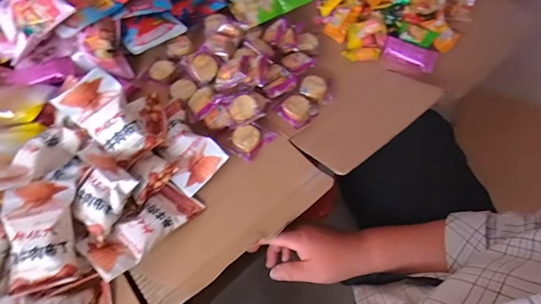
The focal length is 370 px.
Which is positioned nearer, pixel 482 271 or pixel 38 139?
pixel 482 271

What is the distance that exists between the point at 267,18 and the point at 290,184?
0.292 metres

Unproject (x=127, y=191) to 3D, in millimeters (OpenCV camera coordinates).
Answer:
(-177, 49, 461)

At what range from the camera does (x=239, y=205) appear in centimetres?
51.1

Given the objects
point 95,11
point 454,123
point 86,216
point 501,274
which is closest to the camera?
point 501,274

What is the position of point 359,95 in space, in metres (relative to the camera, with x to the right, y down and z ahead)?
(0.146, -0.093, 0.615)

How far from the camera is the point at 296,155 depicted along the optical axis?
1.772 feet

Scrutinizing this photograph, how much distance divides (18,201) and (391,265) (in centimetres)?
45.7

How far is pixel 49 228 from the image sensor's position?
0.427m

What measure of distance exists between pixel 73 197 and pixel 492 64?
2.437ft

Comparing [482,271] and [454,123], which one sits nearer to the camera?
[482,271]

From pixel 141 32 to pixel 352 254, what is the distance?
1.553 ft

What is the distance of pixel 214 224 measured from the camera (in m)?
0.502

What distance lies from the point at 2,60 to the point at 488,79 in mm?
850

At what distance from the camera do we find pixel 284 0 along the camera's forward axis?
0.629m

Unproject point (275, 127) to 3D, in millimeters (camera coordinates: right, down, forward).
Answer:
(7, -37, 571)

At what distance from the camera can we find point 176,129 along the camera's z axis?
1.715 ft

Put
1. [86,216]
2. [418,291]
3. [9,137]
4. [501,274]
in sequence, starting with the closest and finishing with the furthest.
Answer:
[501,274]
[418,291]
[86,216]
[9,137]

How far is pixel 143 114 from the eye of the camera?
51.4 cm

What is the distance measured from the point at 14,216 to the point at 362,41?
1.844 ft

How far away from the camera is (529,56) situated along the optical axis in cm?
72.1

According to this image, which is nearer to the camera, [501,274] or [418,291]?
[501,274]

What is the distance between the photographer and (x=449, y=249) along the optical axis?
44.0cm
